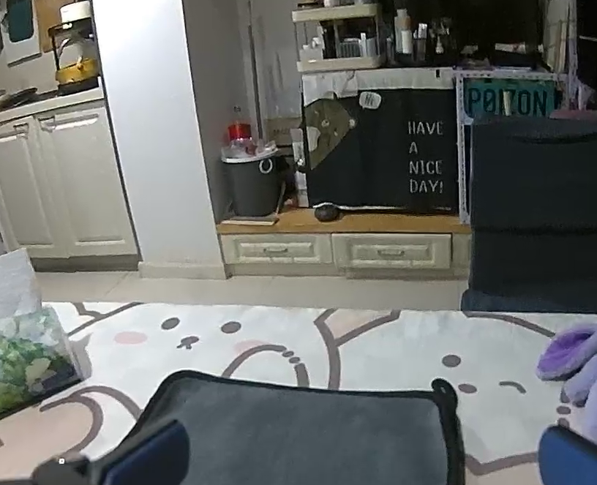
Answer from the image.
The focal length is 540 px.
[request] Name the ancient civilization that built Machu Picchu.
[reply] The Inca
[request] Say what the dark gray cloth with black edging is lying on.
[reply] It is lying on a white surface printed with cartoon animal faces.
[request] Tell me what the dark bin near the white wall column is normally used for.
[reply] It is normally used for holding trash.
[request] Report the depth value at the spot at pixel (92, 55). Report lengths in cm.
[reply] 233 cm
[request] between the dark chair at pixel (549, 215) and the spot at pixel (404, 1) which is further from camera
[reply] the spot at pixel (404, 1)
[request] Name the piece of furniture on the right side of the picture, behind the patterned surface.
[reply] It is a dark chair.
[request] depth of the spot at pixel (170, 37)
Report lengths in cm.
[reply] 202 cm
